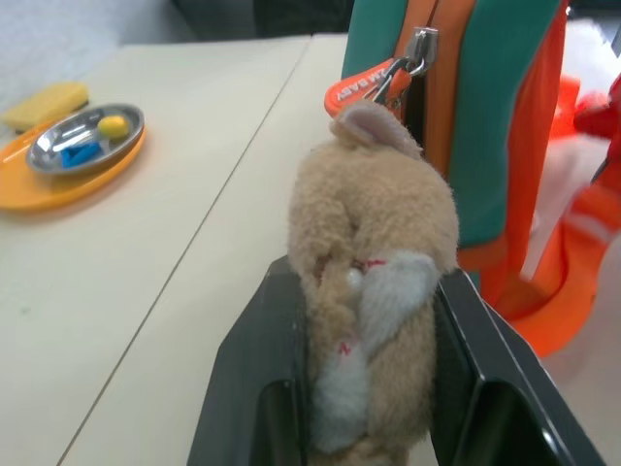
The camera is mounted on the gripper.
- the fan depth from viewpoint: fan not visible
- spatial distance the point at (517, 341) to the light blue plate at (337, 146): can't see any light blue plate
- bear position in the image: (374, 292)
